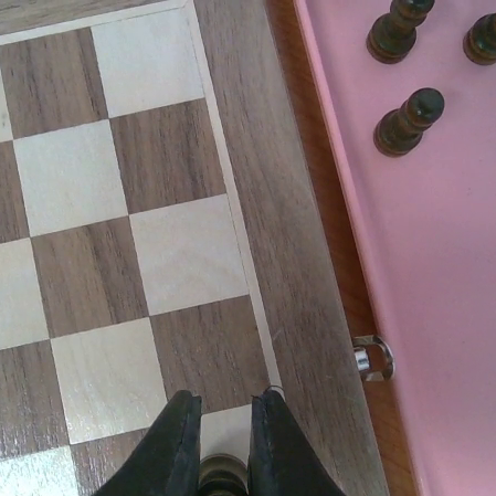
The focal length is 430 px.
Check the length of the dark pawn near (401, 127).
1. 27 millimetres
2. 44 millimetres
1
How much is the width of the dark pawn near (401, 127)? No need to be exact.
11 millimetres
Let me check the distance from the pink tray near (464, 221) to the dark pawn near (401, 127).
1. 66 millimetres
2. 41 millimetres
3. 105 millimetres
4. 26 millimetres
2
